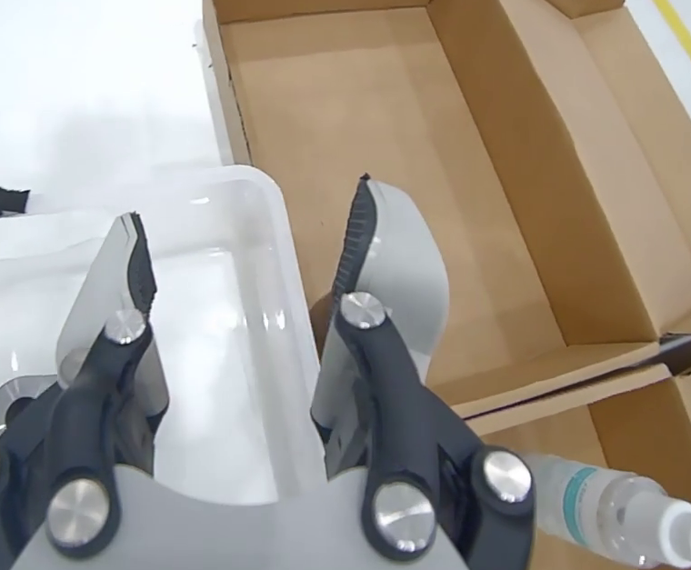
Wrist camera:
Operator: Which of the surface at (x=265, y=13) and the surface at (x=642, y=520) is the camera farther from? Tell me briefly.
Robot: The surface at (x=265, y=13) is the farther one.
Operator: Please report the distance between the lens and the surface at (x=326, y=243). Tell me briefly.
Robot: About 12.0 in.
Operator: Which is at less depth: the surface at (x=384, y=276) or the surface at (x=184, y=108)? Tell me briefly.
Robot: The surface at (x=384, y=276), I think.
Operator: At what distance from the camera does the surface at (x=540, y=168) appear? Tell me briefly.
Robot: 12.8 in, roughly.
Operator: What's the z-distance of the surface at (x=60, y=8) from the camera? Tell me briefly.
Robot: Somewhere near 11.1 in.
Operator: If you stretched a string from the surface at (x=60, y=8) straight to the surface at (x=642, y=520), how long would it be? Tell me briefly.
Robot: My estimate is 18.8 in.
